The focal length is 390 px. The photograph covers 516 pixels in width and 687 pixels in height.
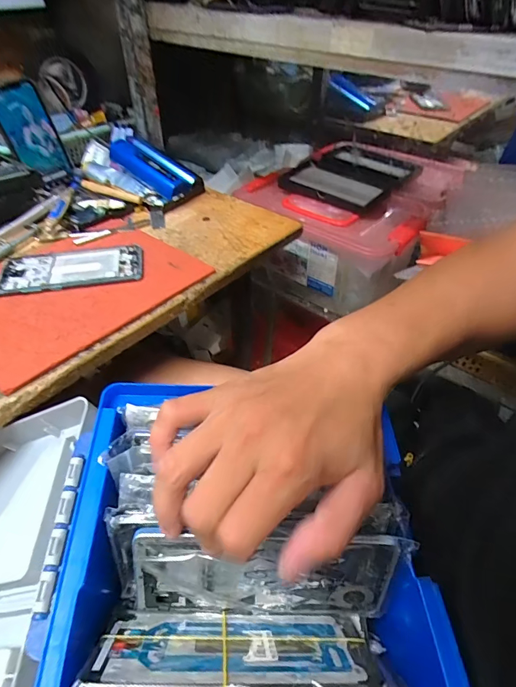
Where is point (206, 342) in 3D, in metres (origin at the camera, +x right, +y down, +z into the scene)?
(-0.135, -0.004, 1.039)

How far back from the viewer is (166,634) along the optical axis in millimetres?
240

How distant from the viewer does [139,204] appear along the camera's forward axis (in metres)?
0.563

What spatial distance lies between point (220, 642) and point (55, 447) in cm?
20.8

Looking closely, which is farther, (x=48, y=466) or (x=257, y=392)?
(x=48, y=466)

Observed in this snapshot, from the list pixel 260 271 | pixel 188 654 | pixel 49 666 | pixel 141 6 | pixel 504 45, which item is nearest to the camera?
pixel 49 666

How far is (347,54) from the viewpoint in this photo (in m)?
0.400

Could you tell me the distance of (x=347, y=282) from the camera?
2.075 feet

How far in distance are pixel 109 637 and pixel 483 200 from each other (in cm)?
64.2

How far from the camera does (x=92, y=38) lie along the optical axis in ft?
2.005

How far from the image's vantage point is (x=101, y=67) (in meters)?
0.647

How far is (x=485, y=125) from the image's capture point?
100.4 cm

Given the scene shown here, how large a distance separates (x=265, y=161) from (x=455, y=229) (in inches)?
20.03

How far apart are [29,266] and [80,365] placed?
6.75 inches

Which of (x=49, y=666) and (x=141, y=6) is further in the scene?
(x=141, y=6)

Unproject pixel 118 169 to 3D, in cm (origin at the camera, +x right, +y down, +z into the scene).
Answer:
(-21.0, -26.2, 59.2)

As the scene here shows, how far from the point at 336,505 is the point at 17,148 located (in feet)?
2.021

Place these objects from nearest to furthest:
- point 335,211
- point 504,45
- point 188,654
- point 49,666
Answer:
point 49,666 < point 188,654 < point 504,45 < point 335,211

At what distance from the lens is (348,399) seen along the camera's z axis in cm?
22.4

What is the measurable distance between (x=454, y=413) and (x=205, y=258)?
0.364 meters

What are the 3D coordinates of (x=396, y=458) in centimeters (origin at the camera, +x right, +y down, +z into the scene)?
(10.3, 8.6, 29.3)

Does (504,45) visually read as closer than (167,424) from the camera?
No

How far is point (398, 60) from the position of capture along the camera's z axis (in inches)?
14.64
